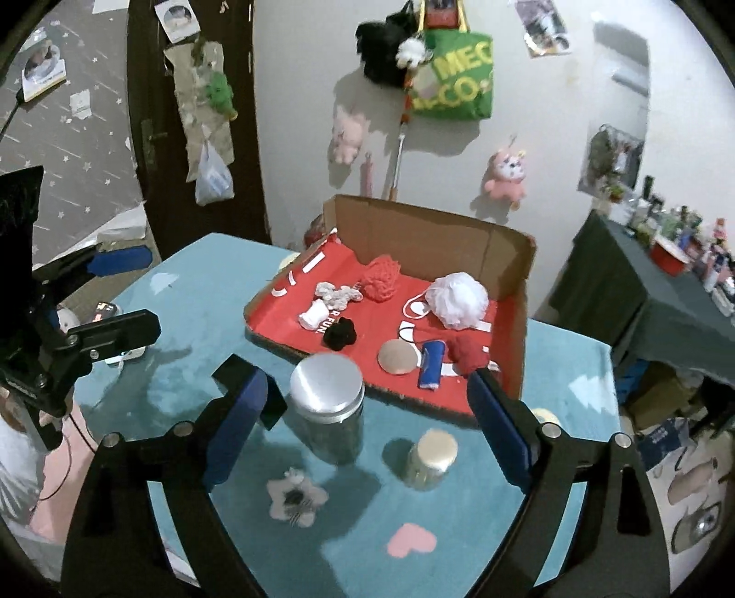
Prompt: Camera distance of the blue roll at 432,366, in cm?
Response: The depth is 34.3 centimeters.

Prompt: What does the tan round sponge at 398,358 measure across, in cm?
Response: About 5.5 centimeters.

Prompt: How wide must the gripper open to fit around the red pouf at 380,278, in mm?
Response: Just about 61 millimeters.

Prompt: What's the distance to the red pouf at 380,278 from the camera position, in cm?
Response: 44.4 centimeters.

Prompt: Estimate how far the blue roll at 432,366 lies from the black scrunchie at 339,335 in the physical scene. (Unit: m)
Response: The distance is about 0.127 meters.

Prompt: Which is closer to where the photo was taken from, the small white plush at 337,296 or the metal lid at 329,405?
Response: The metal lid is the nearer one.

